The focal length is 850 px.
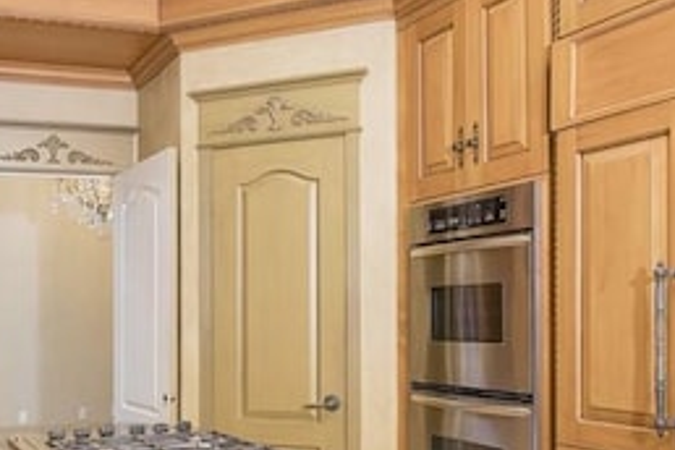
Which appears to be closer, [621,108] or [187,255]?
[621,108]

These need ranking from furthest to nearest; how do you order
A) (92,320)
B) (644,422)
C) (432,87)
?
(92,320) → (432,87) → (644,422)

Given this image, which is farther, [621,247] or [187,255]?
[187,255]

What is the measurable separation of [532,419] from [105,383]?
4.51 metres

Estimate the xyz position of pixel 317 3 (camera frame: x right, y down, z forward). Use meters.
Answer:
(-0.10, -0.87, 3.55)

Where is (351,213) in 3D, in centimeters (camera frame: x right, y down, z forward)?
(4, -4, 349)

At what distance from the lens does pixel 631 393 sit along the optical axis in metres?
2.49

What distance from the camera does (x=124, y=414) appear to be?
4.00 meters

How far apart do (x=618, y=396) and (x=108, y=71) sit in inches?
113

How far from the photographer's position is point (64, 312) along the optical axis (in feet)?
21.0

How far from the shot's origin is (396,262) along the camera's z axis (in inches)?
135

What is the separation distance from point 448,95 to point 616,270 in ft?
3.20

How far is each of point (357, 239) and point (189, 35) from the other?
3.80 ft

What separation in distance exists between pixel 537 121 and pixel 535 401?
86 centimetres

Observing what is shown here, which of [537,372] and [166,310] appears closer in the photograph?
[537,372]

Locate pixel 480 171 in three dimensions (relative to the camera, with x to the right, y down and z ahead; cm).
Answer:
(45, -17, 308)

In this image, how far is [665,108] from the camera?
96.1 inches

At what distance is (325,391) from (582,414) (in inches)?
44.3

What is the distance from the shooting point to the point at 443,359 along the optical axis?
3.14 meters

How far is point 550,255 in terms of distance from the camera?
109 inches

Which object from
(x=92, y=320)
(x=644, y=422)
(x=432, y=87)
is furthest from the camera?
(x=92, y=320)

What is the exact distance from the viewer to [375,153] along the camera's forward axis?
350 cm

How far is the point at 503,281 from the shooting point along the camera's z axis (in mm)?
2892
